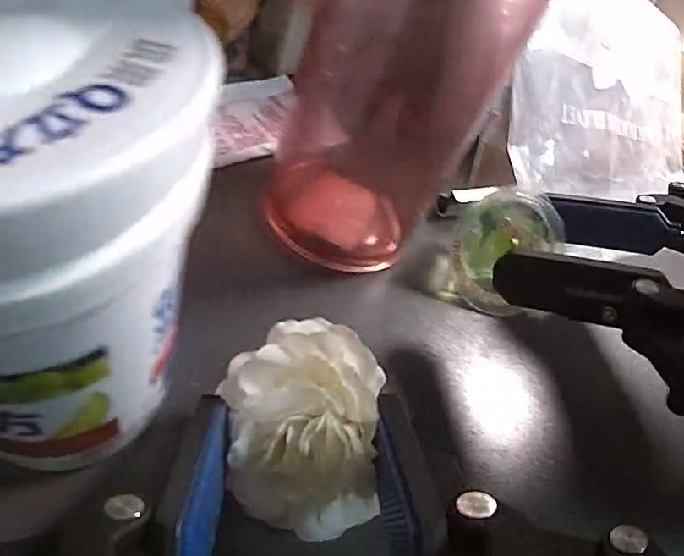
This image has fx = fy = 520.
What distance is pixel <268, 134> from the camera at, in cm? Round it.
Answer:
About 21 centimeters.
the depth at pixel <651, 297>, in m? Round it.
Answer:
About 0.12 meters.
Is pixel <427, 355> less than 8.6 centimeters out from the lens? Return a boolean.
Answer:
False
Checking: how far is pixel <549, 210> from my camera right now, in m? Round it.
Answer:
About 0.18 meters.
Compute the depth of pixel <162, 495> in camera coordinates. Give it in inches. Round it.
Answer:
About 3 inches.
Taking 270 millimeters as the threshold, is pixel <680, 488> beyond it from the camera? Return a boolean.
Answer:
False
